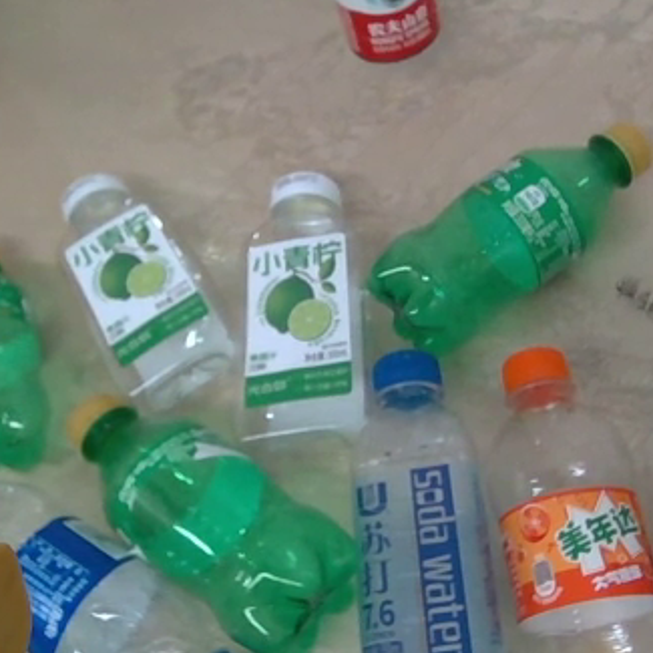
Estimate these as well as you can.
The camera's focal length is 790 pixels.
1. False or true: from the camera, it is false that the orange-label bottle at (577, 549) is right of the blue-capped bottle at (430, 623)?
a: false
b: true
a
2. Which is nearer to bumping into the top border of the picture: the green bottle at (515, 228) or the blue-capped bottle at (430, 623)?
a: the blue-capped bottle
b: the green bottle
b
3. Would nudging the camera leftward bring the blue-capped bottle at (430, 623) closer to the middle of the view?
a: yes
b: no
b
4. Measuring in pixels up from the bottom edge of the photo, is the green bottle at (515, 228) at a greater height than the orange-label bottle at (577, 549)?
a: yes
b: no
a
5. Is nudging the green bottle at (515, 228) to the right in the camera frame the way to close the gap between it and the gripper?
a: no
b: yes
a
